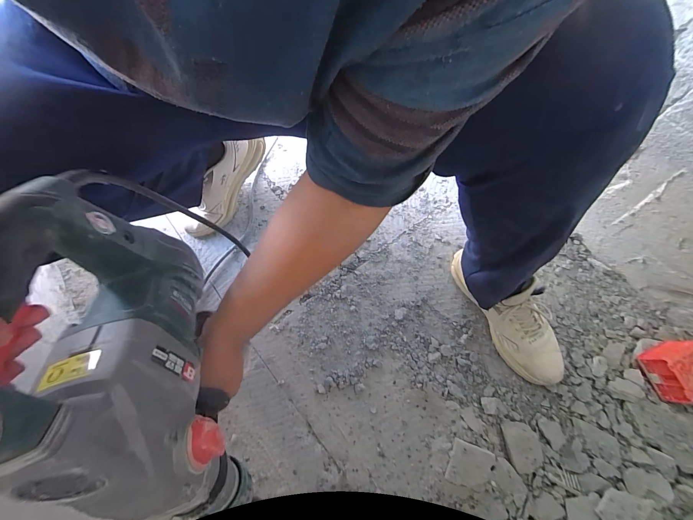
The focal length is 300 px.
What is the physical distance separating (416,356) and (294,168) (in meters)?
0.527

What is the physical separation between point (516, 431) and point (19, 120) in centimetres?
78.2

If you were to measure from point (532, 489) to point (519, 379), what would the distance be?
0.167 meters

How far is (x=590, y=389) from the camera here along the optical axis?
54.6 cm

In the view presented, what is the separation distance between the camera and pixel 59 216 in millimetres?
223

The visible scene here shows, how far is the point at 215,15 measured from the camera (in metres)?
0.146

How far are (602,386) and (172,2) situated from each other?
77.1cm

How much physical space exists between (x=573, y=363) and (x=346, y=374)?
1.401 ft

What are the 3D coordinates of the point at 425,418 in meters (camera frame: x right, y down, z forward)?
(0.141, 0.285, 0.540)

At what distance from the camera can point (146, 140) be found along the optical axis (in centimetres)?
39.6

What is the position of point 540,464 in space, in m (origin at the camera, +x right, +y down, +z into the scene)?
(0.319, 0.336, 0.496)

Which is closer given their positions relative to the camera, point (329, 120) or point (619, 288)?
point (329, 120)

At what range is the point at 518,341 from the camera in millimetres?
544

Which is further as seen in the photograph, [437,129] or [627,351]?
[627,351]

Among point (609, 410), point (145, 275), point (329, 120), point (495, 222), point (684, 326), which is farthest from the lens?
point (684, 326)

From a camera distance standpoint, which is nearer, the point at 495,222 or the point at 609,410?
the point at 495,222

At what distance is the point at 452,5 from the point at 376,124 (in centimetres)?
7.7

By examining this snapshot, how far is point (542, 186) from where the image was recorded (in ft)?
0.863

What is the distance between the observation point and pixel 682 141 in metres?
0.461

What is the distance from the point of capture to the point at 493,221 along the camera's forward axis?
0.346 metres

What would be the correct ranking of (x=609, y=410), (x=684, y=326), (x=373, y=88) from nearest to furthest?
(x=373, y=88) < (x=609, y=410) < (x=684, y=326)

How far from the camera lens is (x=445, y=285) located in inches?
25.32

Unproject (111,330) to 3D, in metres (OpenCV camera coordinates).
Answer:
(-0.185, 0.056, 0.238)
